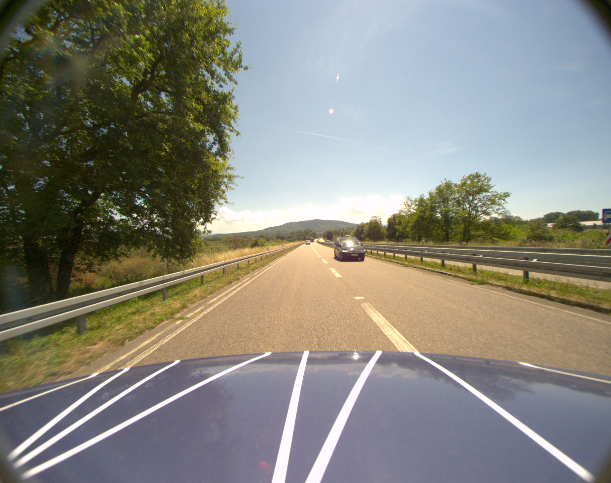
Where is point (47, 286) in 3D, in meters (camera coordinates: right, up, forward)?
(-9.89, -1.64, 8.19)

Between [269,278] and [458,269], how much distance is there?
9007mm

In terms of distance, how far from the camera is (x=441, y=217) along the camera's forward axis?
3923 centimetres

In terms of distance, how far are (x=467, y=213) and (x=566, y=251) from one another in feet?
68.0

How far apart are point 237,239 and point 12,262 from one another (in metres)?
39.5

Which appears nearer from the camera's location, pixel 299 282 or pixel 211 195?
pixel 299 282

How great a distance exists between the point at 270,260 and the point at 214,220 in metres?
6.75

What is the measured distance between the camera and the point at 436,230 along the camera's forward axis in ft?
142

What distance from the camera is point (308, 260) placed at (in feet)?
60.8

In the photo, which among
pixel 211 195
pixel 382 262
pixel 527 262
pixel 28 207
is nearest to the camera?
pixel 28 207

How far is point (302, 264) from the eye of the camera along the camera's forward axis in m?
14.9

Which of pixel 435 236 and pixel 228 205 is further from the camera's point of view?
pixel 435 236

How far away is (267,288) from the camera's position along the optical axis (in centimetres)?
771

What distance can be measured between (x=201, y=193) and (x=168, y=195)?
1454 millimetres

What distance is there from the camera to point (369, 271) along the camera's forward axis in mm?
11481

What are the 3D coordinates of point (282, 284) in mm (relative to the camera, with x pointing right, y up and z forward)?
(-927, -1571, 8393)

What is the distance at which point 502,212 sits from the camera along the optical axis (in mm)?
35205

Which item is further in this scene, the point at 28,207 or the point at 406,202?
the point at 406,202

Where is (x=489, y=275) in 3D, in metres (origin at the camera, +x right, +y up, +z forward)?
(7.41, -1.28, 8.67)

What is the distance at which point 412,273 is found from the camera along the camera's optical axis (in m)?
10.2

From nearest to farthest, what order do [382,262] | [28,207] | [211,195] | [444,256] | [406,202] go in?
[28,207] → [444,256] → [211,195] → [382,262] → [406,202]

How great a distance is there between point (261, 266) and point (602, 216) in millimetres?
20378

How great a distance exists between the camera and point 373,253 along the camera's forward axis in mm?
22515
